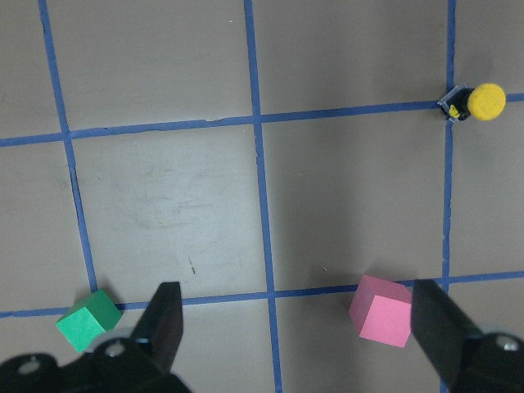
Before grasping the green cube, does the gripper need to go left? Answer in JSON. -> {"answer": true}
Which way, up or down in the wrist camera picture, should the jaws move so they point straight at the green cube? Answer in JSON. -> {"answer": "down"}
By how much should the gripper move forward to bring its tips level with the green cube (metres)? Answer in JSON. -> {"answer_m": 0.285}
